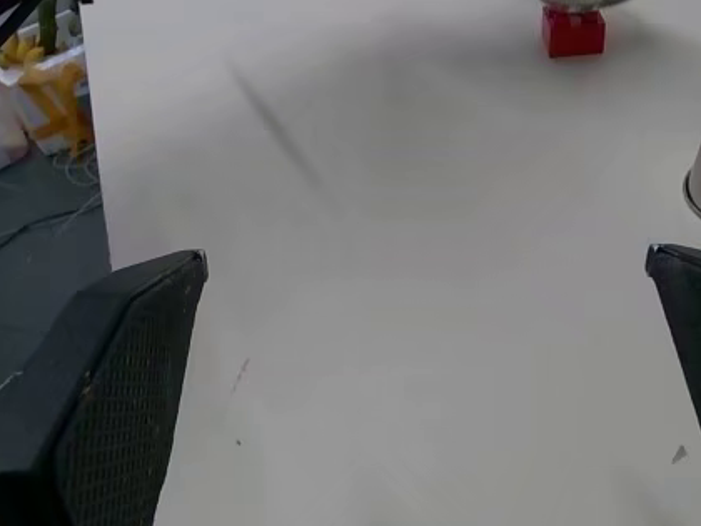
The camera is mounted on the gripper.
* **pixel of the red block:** 571,29
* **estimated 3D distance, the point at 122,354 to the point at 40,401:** 1 centimetre
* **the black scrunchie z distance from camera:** no black scrunchie in view
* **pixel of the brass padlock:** not in frame
